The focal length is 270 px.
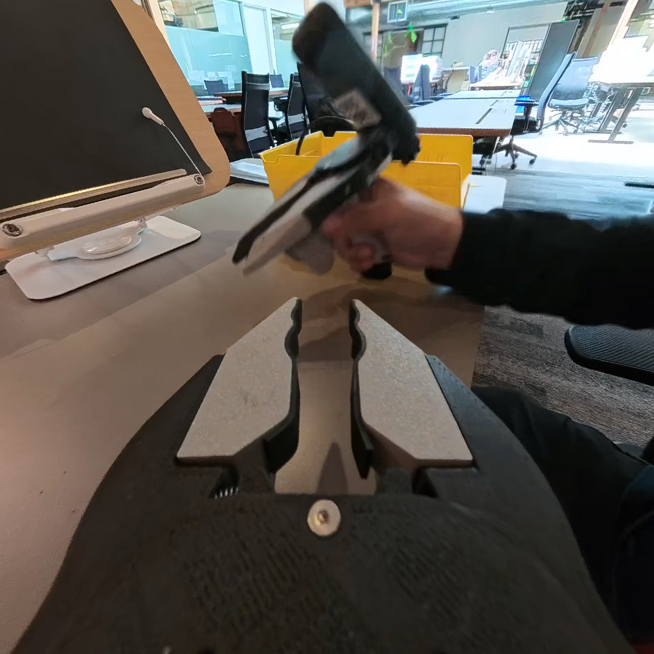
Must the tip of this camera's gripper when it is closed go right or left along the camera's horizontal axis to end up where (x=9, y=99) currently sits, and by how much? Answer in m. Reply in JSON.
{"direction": "left", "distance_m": 0.295}

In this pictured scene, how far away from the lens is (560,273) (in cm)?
24.5

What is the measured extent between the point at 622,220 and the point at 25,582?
1.584 feet

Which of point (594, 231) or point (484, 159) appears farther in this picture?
point (484, 159)

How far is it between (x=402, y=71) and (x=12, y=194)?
20.376 feet

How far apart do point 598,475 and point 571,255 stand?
0.806 ft

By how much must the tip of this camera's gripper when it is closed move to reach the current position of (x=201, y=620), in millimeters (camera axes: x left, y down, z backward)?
(17, 56, 114)

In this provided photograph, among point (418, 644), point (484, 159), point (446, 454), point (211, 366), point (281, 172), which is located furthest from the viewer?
point (484, 159)

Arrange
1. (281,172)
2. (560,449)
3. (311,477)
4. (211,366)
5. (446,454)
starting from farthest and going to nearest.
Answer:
(281,172)
(560,449)
(311,477)
(211,366)
(446,454)

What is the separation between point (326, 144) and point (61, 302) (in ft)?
1.656

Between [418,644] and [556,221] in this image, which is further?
[556,221]

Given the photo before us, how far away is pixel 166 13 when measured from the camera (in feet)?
14.698

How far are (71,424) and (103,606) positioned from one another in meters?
0.224

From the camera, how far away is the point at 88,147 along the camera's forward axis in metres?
0.291

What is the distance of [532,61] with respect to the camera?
4478 millimetres

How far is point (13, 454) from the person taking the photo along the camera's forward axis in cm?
18.5

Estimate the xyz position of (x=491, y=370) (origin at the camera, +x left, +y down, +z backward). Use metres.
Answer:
(-0.694, 0.185, -1.157)

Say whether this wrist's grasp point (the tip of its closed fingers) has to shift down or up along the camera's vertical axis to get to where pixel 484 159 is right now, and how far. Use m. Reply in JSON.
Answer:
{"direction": "up", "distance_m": 2.100}

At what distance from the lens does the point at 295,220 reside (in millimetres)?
203

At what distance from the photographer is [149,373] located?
23.4 cm

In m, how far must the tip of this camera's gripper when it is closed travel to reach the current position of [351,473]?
0.107

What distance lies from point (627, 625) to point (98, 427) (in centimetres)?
42.3

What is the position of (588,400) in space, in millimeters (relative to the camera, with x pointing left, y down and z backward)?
(-988, 277, -1037)

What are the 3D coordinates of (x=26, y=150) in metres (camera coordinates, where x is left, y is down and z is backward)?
(0.284, -0.167, -0.259)

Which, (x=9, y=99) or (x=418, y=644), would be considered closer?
(x=418, y=644)

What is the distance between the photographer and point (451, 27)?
16.309ft

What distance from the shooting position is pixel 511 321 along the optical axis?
1381 mm
